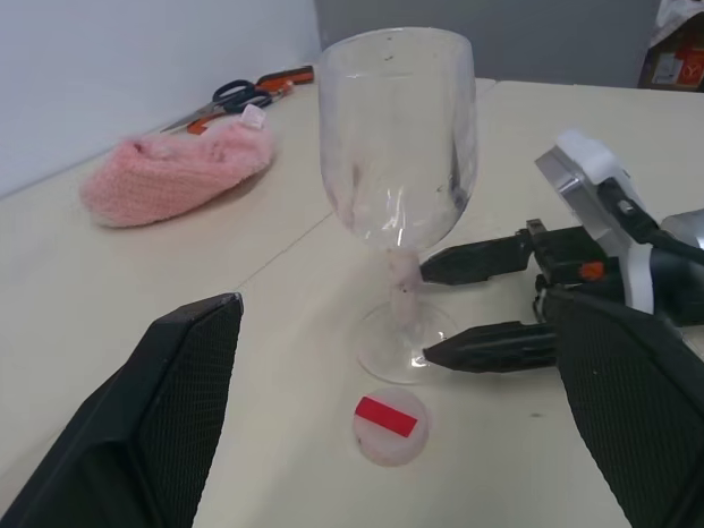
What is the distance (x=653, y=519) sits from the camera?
6.6cm

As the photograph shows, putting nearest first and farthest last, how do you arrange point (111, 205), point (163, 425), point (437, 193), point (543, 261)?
point (163, 425), point (437, 193), point (543, 261), point (111, 205)

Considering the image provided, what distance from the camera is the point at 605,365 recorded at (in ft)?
0.254

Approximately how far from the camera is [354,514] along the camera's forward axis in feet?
0.647

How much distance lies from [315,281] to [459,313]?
106mm

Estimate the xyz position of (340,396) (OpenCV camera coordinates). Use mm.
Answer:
(-6, 74, 247)

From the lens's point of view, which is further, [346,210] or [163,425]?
[346,210]

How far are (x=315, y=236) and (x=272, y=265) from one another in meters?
0.047

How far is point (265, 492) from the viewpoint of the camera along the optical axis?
210 millimetres

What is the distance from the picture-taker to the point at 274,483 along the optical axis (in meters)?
0.213

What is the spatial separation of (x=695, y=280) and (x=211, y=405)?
228 millimetres

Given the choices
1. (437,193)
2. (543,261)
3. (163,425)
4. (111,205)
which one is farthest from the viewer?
(111,205)

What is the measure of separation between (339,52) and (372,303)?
168mm

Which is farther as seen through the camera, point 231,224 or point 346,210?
point 231,224

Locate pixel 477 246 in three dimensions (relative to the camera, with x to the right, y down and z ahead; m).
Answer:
(0.081, -0.011, 0.285)

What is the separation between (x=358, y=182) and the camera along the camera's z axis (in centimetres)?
18.5

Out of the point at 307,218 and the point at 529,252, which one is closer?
the point at 529,252

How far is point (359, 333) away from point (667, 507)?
0.222 metres

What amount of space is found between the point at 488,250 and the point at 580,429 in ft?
0.672

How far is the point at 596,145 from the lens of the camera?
0.195 meters

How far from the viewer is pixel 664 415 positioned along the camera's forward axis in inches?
2.48

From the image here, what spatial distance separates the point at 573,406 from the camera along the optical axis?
8.9 centimetres

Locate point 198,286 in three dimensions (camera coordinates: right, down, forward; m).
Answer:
(-0.116, 0.017, 0.338)
